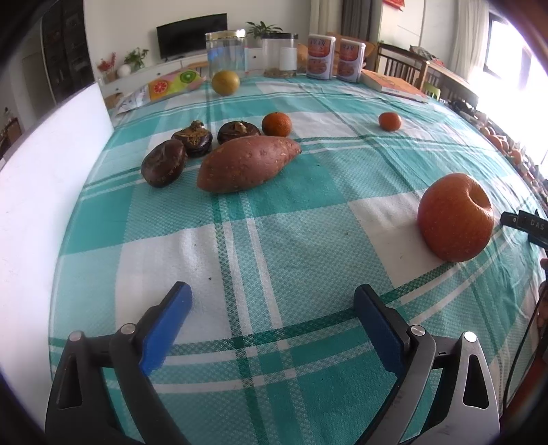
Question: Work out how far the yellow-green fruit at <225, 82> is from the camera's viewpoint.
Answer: 291mm

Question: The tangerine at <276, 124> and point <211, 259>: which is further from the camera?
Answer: The tangerine at <276, 124>

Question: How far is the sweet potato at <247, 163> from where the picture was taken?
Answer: 139mm

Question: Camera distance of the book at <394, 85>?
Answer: 406mm

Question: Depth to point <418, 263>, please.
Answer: 124mm

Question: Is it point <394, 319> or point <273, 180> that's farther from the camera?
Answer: Point <273, 180>

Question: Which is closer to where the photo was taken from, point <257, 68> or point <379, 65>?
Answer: Point <257, 68>

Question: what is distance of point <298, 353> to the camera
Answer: 93mm

